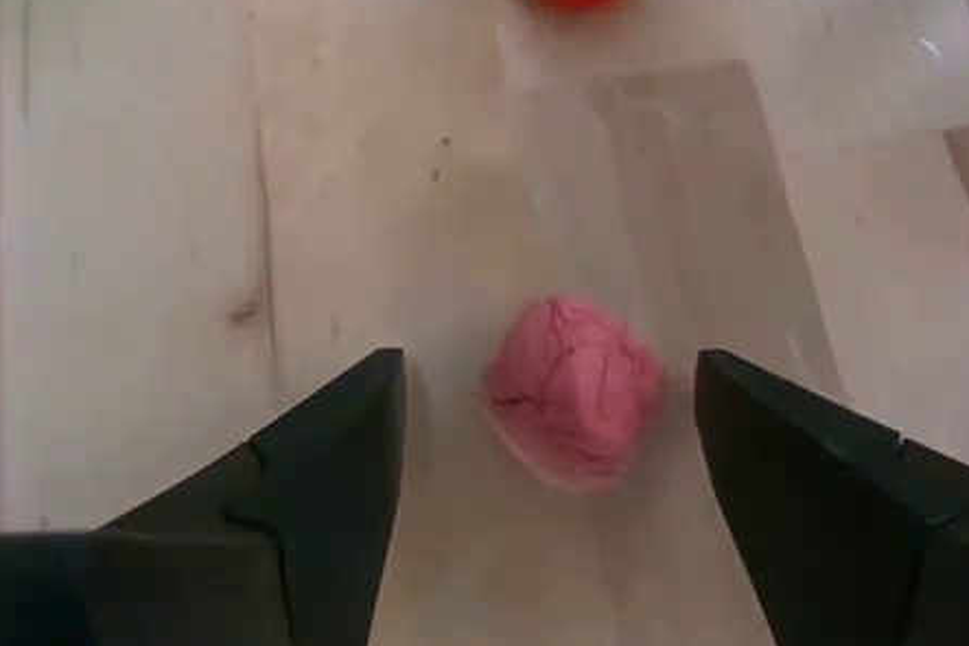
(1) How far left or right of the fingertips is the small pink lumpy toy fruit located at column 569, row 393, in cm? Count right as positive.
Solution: -0.2
